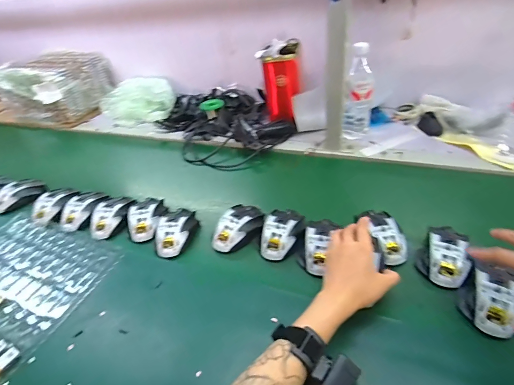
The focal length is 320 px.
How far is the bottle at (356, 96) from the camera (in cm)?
78.0
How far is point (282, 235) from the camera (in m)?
0.554
